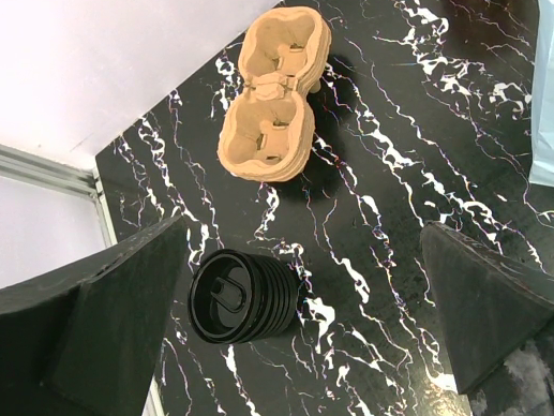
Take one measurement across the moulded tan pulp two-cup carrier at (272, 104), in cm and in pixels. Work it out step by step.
True size ≈ 21.7 cm
Edge pixels: (257, 181), (292, 7)
Apparent size = √((292 − 257)² + (181 − 7)²) = 177 px
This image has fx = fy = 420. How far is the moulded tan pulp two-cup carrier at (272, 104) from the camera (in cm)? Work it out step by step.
Distance = focal length × true size ÷ apparent size = 420 × 21.7 ÷ 177 = 51.5 cm
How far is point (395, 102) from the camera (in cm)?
48.8
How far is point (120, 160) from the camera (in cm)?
66.0
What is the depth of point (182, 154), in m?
0.606
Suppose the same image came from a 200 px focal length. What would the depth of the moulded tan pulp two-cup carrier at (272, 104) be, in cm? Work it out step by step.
Distance = focal length × true size ÷ apparent size = 200 × 21.7 ÷ 177 = 24.5 cm
